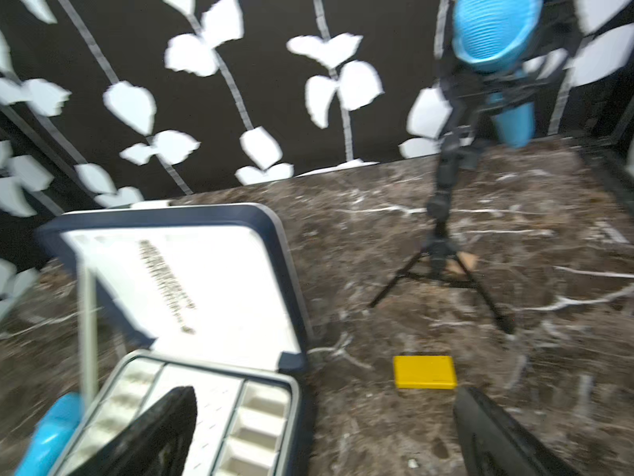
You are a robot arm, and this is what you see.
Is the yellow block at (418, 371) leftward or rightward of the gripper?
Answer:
right
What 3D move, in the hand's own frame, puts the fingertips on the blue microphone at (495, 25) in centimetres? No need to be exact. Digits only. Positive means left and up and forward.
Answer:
-12, 13, 16
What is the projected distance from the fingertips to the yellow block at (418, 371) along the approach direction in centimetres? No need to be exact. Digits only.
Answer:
14
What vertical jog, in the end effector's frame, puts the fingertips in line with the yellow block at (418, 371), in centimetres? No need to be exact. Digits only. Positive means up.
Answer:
-16
